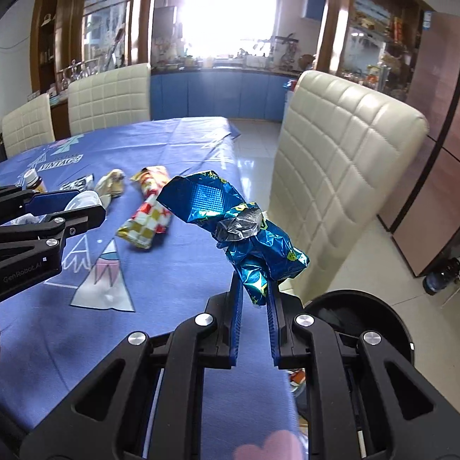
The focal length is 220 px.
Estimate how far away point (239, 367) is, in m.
0.164
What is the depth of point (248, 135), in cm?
248.1
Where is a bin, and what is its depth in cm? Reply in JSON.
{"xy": [357, 318], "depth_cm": 32.8}
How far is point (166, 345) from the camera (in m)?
0.068
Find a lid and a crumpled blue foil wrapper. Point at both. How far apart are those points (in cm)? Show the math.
Lid: at (84, 201), depth ~ 14.5 cm
Crumpled blue foil wrapper: at (233, 226), depth ~ 10.1 cm
Offset across the image ~ 13.8 cm
Depth offset = 14.5 - 10.1 = 4.4 cm
Distance = sqrt(offset across the image**2 + depth offset**2) = sqrt(13.8**2 + 4.4**2) = 14.5 cm
